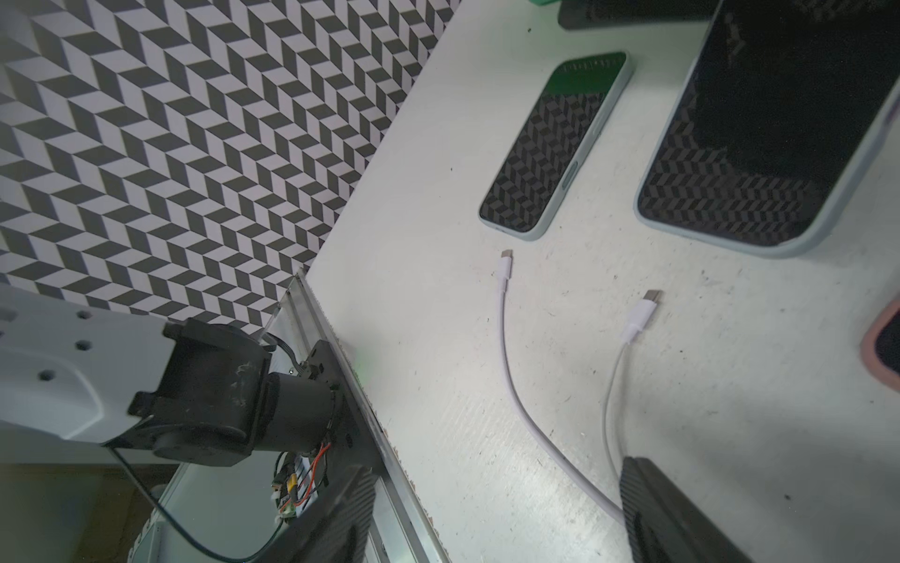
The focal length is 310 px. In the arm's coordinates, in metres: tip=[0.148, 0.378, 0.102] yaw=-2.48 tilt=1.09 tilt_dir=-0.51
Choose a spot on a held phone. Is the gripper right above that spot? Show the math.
Held phone: pixel (765, 127)
Where the gripper would land: (580, 470)
Error right in the picture ≈ 0.120 m
Error up in the picture ≈ 0.138 m
Picture right, in the arm's axes = (cos(yaw), sin(yaw)) = (cos(-2.48), sin(-2.48)) = (-0.789, -0.614)
Picture up, in the arm's axes = (-sin(yaw), cos(yaw)) = (0.614, -0.789)
Move = error right × picture right + error up × picture up = 0.120 × (-0.789, -0.614) + 0.138 × (0.614, -0.789) = (-0.010, -0.183) m
New position = tip + move = (0.148, 0.378) + (-0.010, -0.183) = (0.138, 0.195) m
Length of the move = √((-0.010)² + (-0.183)²) = 0.183 m
Lined up (within 0.02 m)? 0.183 ≥ 0.02, so no
